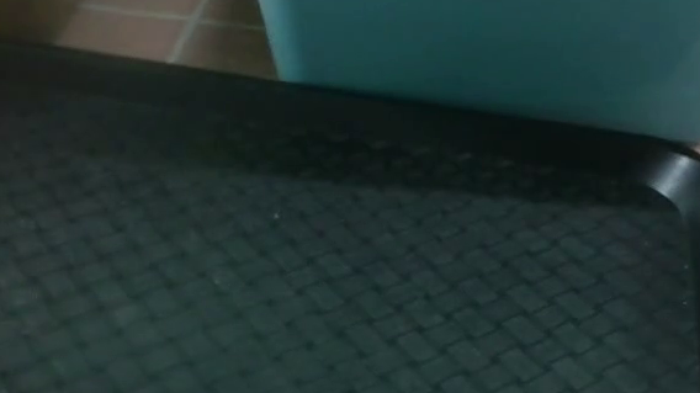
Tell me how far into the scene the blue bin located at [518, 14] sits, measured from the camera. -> 14.8 inches.
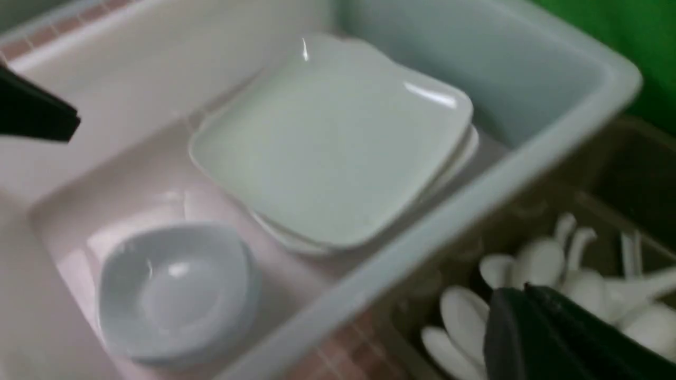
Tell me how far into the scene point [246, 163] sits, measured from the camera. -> 18.9 inches.
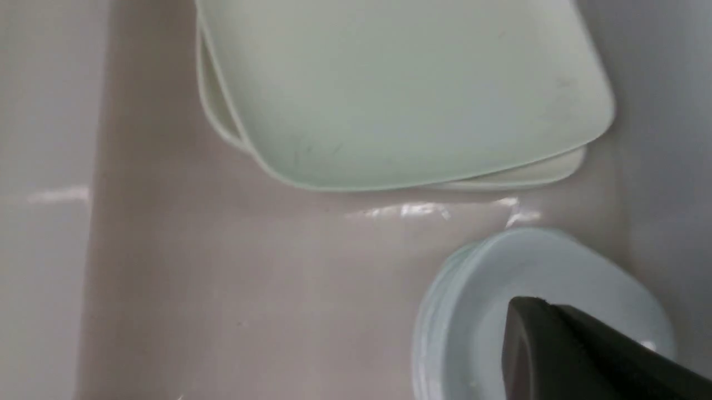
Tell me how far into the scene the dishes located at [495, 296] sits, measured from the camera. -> 10.4 inches.
